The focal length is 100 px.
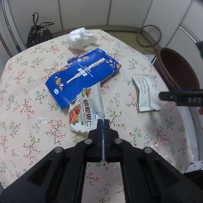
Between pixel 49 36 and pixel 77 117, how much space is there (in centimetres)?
66.9

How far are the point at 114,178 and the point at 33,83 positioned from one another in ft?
1.020

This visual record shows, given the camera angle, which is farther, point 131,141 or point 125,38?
point 125,38

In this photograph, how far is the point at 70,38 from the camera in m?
0.224

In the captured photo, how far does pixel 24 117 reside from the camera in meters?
0.181

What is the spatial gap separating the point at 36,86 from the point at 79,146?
0.224 m

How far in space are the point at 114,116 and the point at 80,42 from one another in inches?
8.66

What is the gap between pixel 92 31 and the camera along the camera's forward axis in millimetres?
327

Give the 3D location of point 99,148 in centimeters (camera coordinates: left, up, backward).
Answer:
(0.2, -4.0, -7.6)

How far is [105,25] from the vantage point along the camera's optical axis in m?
0.670

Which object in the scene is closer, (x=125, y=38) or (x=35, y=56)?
(x=35, y=56)

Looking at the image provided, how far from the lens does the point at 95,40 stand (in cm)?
26.7

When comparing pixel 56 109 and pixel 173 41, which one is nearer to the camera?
pixel 56 109

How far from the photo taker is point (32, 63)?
23.3 centimetres

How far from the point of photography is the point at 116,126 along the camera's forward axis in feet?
0.651

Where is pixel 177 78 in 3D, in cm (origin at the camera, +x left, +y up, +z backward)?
(-41.0, 11.9, -38.4)

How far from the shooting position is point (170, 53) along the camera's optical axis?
0.315 meters
